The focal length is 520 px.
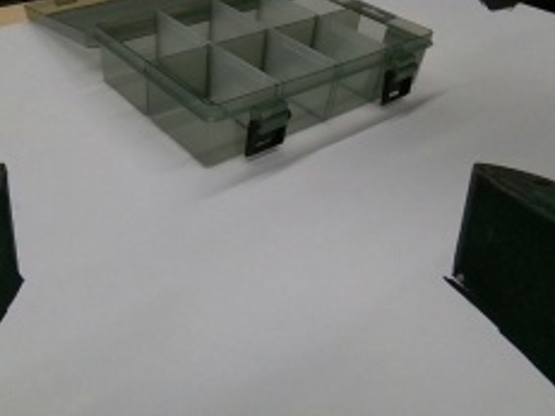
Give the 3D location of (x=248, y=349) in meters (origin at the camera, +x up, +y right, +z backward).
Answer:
(-0.055, -0.012, -0.206)

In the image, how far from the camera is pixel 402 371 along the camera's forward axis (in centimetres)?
21.0

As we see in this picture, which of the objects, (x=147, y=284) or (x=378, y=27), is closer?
(x=147, y=284)

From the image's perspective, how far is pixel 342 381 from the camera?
203 mm

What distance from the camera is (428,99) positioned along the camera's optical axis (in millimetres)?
386

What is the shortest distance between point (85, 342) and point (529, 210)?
0.544ft

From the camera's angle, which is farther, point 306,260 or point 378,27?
point 378,27

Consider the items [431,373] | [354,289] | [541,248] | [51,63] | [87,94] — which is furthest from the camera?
[51,63]

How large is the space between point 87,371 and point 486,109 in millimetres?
319

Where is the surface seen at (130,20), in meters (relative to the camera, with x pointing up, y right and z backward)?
(0.130, -0.101, -0.346)

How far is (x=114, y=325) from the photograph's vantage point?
0.20m

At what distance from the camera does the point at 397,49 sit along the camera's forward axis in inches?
13.61

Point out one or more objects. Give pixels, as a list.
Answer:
- open grey see-through compartment box [219,131]

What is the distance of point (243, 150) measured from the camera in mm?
304

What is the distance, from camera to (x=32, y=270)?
219mm

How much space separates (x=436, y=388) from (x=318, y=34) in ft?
0.86

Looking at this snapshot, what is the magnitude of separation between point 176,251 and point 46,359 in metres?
0.07

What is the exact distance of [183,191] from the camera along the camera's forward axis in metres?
0.27
